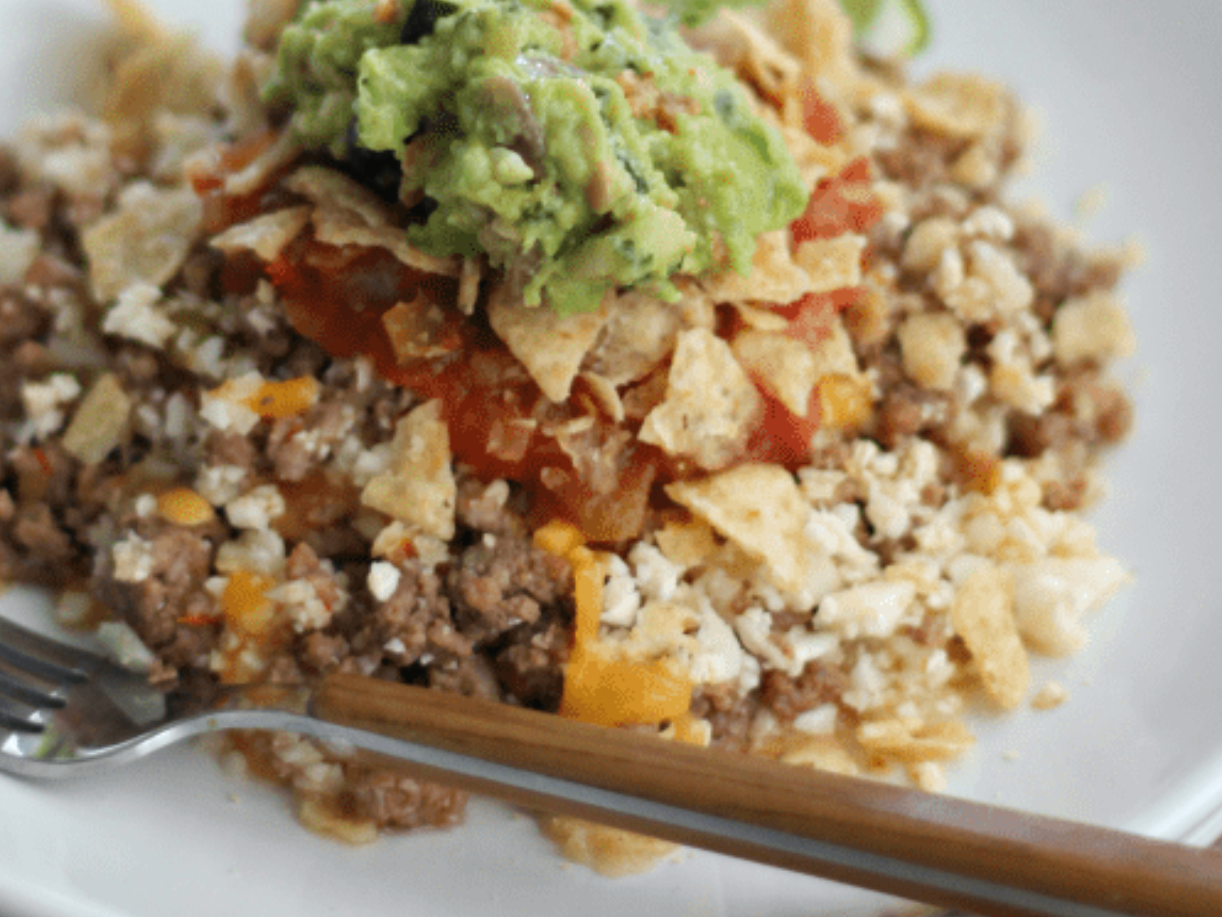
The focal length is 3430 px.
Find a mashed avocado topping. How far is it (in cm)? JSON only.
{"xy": [527, 111], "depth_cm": 37.9}
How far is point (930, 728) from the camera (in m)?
0.39
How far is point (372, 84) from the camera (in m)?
0.39
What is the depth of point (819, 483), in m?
0.40
